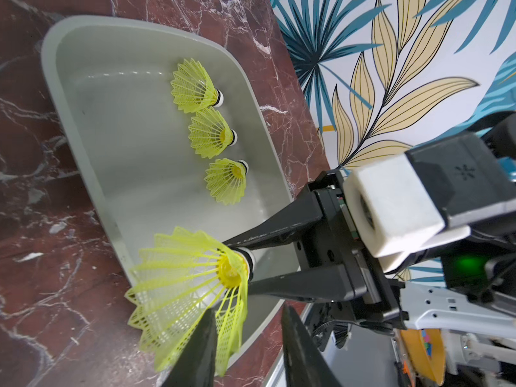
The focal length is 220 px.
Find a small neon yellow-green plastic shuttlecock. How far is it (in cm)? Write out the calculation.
Pixel: (196, 94)
Edge pixels: (177, 68), (204, 108)
Size in the image = √((204 - 177)² + (108 - 68)²) = 48 px
Physical size ≈ 6.6 cm
Distance = focal length · physical size / size in the image = 220 · 6.6 / 48 = 30.2 cm
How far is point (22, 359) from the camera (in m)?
0.172
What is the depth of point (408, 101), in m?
0.535
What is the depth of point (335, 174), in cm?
17.2
